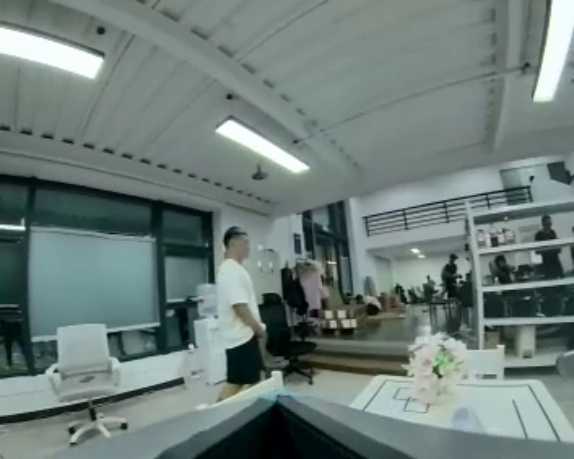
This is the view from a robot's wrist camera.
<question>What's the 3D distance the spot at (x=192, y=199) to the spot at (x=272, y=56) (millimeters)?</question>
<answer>Roughly 2368 millimeters in a straight line.</answer>
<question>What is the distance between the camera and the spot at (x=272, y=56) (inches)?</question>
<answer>It's roughly 68.4 inches from the lens.</answer>
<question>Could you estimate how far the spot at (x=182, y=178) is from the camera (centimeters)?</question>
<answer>It's 331.8 centimeters away.</answer>
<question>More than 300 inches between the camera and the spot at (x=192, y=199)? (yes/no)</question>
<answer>no</answer>
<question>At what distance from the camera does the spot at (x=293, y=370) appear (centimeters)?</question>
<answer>I'd say 278.0 centimeters.</answer>
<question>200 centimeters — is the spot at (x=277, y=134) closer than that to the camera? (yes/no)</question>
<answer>no</answer>
